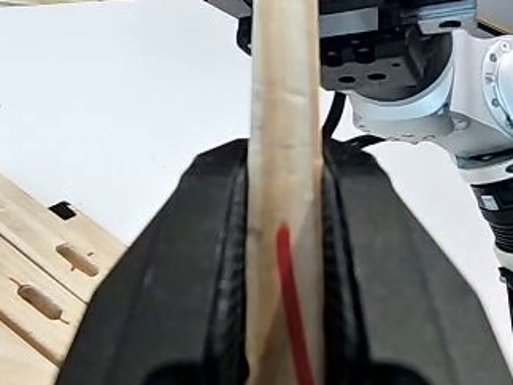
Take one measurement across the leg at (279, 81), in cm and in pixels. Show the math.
Actual size ≈ 1.1 cm
Opposite edges: (253, 81), (318, 81)
Apparent size = 318 - 253 = 65 px
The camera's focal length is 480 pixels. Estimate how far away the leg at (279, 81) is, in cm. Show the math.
Depth = focal length * actual size / apparent size = 480 * 1.1 / 65 = 8.1 cm
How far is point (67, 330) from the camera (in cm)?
26.4
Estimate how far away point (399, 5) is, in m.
0.177
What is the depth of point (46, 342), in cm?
25.1
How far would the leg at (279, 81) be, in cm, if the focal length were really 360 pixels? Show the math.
Depth = focal length * actual size / apparent size = 360 * 1.1 / 65 = 6.1 cm
